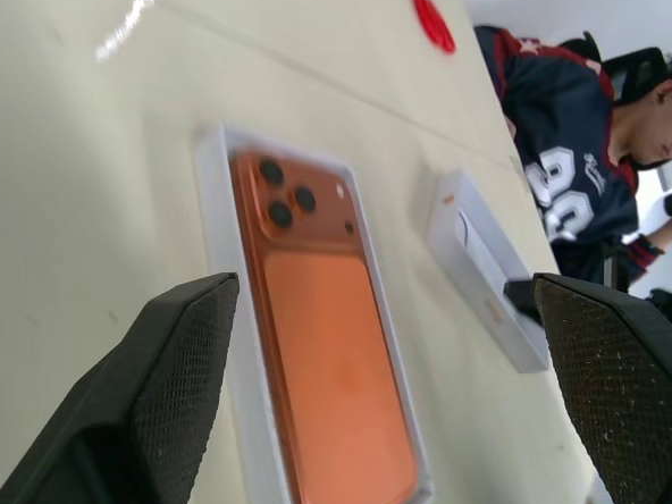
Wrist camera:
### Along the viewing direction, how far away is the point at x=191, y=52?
Estimated at 8.6 inches.

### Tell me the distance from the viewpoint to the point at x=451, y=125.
Roughly 19.7 inches from the viewpoint.

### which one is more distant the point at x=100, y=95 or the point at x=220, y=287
That would be the point at x=100, y=95.

